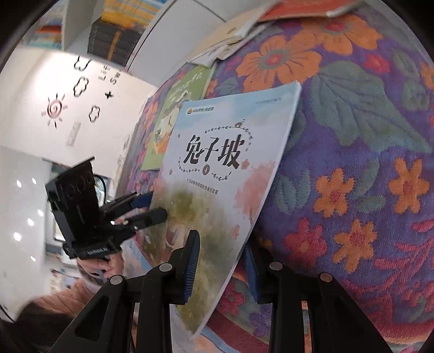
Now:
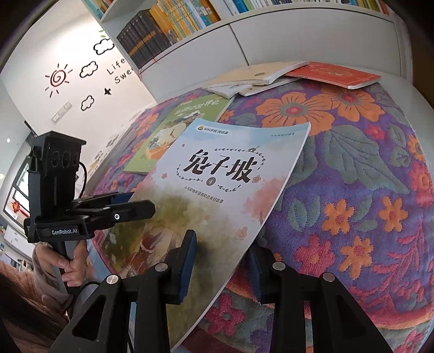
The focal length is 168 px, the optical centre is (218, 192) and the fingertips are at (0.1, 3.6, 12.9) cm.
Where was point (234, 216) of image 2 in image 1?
[228, 209]
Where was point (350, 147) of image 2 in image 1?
[345, 91]
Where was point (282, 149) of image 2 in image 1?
[269, 122]
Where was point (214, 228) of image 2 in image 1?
[214, 222]
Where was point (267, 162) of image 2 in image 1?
[254, 141]
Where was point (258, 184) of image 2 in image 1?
[247, 171]
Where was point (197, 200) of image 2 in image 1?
[198, 192]
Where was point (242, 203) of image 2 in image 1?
[234, 194]
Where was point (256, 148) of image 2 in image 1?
[242, 121]
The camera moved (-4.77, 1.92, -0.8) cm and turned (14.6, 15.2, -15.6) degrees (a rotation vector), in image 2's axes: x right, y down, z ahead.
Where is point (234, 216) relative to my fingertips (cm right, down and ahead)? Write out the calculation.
Same point in image 1: (228, 209)
Lens distortion: small
Without the rotation = (228, 209) rotated by (-14.6, -15.2, 15.6) degrees = (171, 251)
Shift in x = 171 - 234 = -63 px
Pixels from centre = 171 - 218 = -47 px
Depth = (focal length * move right - pixels from centre * move ahead) / shift = (168 * (-4.77) - (-47) * (-0.8)) / (-63) = (-801.36 - 37.6) / (-63) = -838.96 / (-63) = 13.3 cm
Right of the camera = (x - centre x) * depth / focal length = (234 - 218) * 13.3 / 168 = 1.3 cm
Down from the camera = (y - centre y) * depth / focal length = (216 - 192) * 13.3 / 168 = 1.9 cm
From the fingertips = (right, down, depth) - fingertips = (1.3, 1.9, 13.3) - (0.1, 3.6, 12.9) = (1.2, -1.7, 0.4) cm
If I closed now, would that point be between the fingertips? maybe
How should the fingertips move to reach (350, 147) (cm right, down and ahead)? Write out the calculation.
Same point in image 1: (345, 91)
Lens distortion: large, but it mostly cancels out here
Without the rotation = (345, 91) rotated by (-14.6, -15.2, 15.6) degrees = (291, 175)
Shift in x = 291 - 350 = -59 px
Pixels from centre = 291 - 218 = 73 px
Depth = (focal length * move right - pixels from centre * move ahead) / shift = (168 * (-4.77) - 73 * (-0.8)) / (-59) = (-801.36 - (-58.4)) / (-59) = -742.96 / (-59) = 12.6 cm
Right of the camera ≈ 13.3 cm
Down from the camera ≈ -4.6 cm
From the fingertips = (right, down, depth) - fingertips = (13.3, -4.6, 12.6) - (0.1, 3.6, 12.9) = (13.2, -8.2, -0.3) cm
If I closed now, would that point be between the fingertips? no
